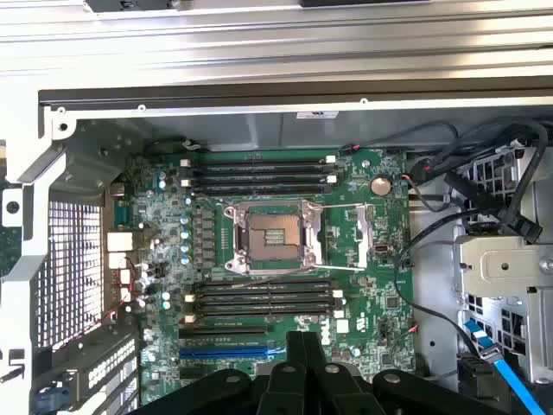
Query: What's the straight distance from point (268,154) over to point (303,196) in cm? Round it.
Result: My estimate is 6 cm.
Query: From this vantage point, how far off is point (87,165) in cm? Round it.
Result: Roughly 26 cm.
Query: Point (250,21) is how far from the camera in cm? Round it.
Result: Roughly 38 cm.
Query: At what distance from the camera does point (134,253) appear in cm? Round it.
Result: Maybe 35 cm.
